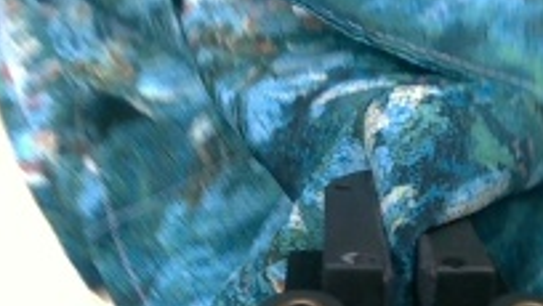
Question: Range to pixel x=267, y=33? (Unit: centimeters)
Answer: Estimated at 20.0 cm.

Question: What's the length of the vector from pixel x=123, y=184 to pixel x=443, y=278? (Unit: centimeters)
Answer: They're about 13.0 cm apart.

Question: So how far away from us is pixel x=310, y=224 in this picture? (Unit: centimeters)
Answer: Looks like 11.1 cm.

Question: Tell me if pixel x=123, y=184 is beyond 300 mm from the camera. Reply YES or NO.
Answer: NO.

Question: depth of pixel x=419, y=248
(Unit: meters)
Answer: Its depth is about 0.084 m.

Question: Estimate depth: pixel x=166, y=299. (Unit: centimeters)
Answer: I'd say 16.2 cm.

